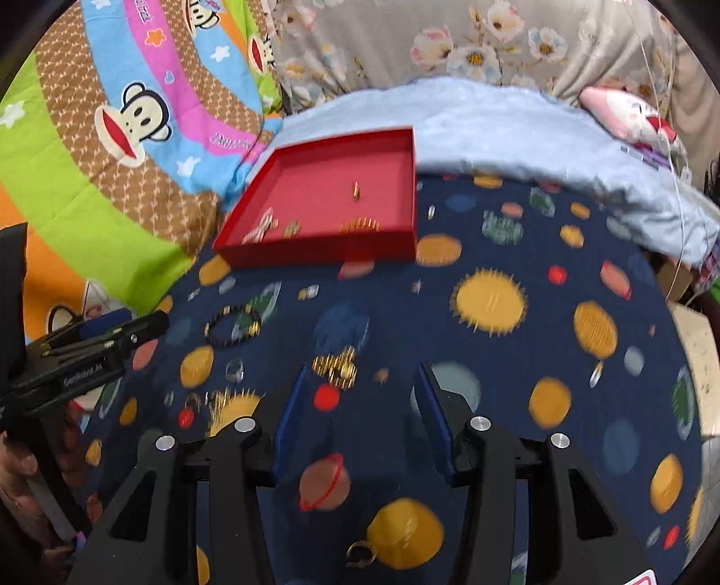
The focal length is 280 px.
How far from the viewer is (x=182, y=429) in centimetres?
19.6

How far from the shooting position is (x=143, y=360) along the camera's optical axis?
261 millimetres

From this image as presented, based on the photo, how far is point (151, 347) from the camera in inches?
10.70

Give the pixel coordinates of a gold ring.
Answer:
[360, 551]

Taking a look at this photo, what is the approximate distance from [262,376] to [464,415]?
0.615 ft

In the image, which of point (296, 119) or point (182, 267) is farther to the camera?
point (296, 119)

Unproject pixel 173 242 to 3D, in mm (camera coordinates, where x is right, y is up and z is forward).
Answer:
(-306, 97, 371)

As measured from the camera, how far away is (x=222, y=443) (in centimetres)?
6.3

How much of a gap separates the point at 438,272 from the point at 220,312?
239 millimetres

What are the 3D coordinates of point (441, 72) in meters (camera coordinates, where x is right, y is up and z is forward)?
(0.322, 0.930, 0.807)

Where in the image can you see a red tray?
(407, 180)

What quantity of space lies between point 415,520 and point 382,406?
0.282 ft

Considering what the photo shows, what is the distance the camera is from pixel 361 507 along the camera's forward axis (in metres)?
0.143

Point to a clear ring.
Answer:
(235, 370)

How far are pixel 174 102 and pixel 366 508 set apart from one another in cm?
80.3

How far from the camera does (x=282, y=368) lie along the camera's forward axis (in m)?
0.226

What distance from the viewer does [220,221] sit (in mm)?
456

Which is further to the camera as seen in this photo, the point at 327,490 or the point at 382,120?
the point at 382,120

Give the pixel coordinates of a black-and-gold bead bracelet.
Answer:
(232,325)

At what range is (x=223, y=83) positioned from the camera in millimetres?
547

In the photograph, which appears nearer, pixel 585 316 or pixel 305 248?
pixel 585 316
